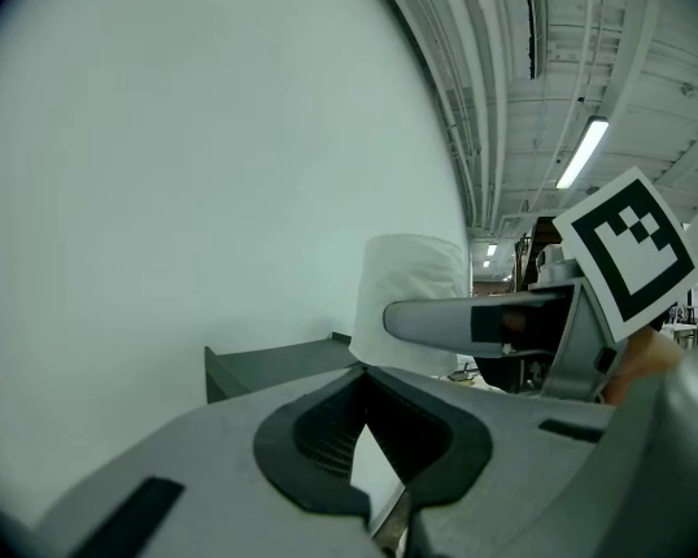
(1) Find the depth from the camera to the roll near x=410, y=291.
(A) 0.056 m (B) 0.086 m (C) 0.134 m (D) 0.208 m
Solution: (C)
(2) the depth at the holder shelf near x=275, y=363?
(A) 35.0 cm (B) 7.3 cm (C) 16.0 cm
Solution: (C)
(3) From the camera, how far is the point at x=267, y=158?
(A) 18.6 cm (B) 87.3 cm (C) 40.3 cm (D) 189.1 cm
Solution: (A)
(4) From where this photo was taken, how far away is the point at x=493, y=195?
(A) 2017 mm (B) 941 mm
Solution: (A)
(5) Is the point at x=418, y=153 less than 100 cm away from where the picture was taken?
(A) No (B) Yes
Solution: (B)
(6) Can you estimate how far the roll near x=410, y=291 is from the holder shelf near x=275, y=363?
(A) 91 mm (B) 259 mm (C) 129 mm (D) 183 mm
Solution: (C)
